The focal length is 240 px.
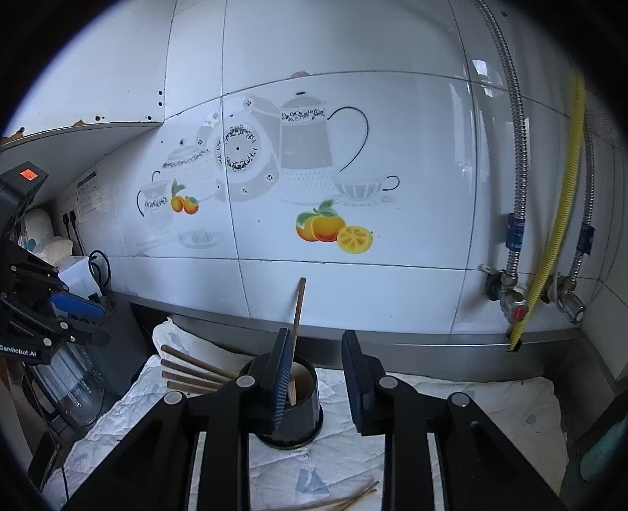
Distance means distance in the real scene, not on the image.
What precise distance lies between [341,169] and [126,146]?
430 mm

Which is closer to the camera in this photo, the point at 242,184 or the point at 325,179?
the point at 325,179

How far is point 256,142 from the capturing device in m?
0.28

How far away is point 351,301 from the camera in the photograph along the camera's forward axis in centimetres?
34.3

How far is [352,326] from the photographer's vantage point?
36.1cm

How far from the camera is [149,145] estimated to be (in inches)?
12.25

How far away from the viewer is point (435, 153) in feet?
0.77

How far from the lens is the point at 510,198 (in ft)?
0.74

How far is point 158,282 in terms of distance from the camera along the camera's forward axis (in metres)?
0.44

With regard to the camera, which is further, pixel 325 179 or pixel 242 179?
pixel 242 179

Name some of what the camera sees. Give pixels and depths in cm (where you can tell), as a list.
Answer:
- clear jug [70,384]
- cup [300,408]: 25.0 cm

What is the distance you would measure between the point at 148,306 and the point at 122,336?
0.325 feet

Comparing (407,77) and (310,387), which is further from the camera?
(310,387)

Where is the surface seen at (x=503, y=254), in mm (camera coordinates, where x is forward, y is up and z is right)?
(254, 23, 257)

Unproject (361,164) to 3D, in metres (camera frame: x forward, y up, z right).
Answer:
(0.263, 0.127, 0.055)

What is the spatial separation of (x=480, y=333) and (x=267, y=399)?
1.217ft

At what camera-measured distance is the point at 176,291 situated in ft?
1.42

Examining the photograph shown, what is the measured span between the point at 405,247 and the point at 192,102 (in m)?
0.38
